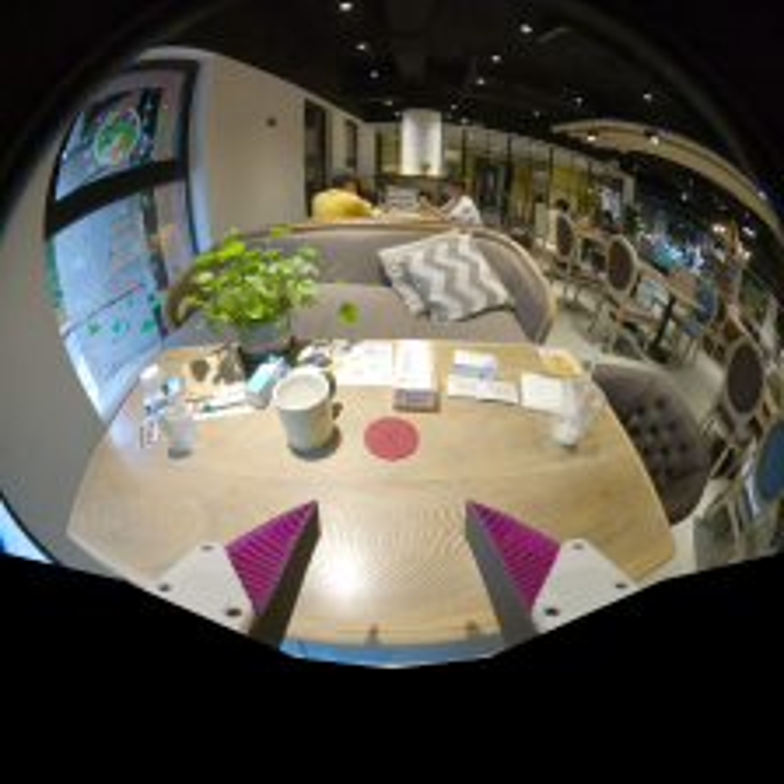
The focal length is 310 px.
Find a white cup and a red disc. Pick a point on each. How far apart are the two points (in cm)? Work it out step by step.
White cup: pixel (302, 397), depth ≈ 47.9 cm
Red disc: pixel (386, 439), depth ≈ 49.5 cm
Offset in the image plane ≈ 15.1 cm
Depth offset = 49.5 - 47.9 = 1.6 cm
Distance = √(offset in the image plane² + depth offset²) = √(15.1² + 1.6²) = 15.2 cm
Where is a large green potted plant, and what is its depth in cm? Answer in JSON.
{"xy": [253, 292], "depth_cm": 52.0}
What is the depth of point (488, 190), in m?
4.840
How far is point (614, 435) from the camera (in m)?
0.493
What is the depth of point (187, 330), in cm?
112.8
